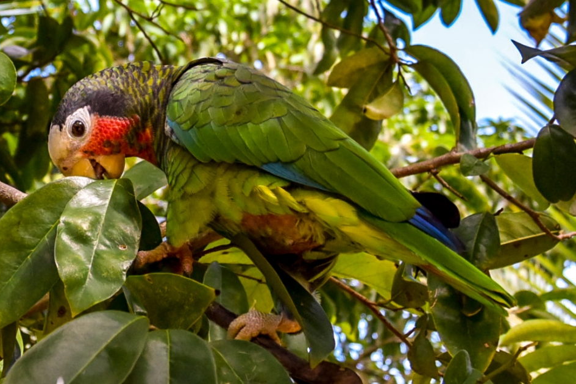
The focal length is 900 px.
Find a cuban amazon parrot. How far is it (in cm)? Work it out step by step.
Location: (253, 168)
Opposite edges: (67, 95), (509, 296)
Apparent span = sqrt((509 - 67)**2 + (296 - 95)**2) = 486 px
True span ~ 31.6 cm
Depth = focal length * true span / apparent span = 900 * 31.6 / 486 = 58.5 cm
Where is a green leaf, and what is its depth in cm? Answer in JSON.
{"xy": [16, 259], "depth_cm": 44.7}
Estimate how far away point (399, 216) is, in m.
0.531
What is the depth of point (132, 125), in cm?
65.9
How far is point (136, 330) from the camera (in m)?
0.422
